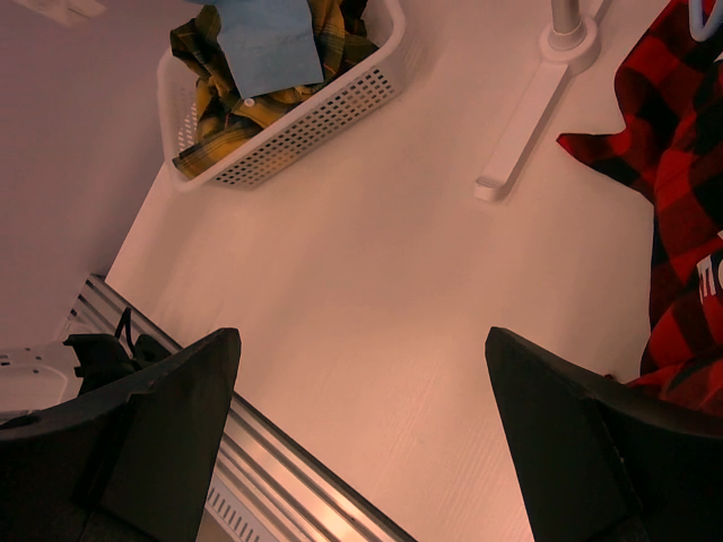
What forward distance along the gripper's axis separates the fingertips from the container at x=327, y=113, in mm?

416 mm

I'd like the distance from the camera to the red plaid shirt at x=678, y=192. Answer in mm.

317 mm

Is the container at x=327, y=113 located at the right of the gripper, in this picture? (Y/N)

N

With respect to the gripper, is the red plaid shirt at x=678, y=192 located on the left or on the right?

right

